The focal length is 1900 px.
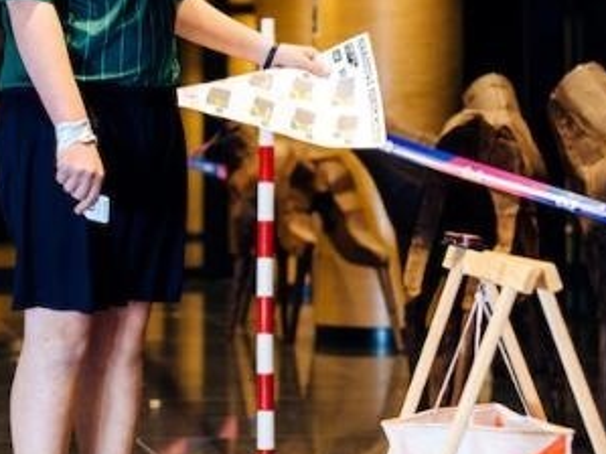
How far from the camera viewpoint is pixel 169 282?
3491 mm

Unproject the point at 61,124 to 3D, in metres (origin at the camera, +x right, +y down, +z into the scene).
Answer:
(-0.40, -0.17, 3.13)

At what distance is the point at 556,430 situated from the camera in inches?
119

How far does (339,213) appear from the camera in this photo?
9068 mm

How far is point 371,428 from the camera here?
644cm

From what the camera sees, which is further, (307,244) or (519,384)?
(307,244)

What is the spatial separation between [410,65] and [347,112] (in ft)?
21.7

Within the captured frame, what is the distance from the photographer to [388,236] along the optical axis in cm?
994

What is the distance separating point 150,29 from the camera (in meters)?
3.40

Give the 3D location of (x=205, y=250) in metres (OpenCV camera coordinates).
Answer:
(-0.84, 0.20, 16.37)

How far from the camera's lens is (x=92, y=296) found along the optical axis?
329 cm

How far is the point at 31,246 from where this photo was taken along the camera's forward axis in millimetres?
3296

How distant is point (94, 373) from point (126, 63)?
23.6 inches

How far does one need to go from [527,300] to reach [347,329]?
3920 millimetres

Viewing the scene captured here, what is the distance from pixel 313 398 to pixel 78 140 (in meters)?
4.33

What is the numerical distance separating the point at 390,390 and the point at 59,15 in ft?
15.0

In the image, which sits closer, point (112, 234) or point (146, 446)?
point (112, 234)

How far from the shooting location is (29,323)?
3.32m

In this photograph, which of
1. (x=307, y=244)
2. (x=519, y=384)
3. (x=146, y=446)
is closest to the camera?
(x=519, y=384)

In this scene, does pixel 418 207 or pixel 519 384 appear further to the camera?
pixel 418 207

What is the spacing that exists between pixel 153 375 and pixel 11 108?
4.87m

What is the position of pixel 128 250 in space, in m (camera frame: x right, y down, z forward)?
(-0.31, 0.04, 3.40)

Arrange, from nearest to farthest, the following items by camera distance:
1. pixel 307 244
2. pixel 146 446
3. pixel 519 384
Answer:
pixel 519 384, pixel 146 446, pixel 307 244
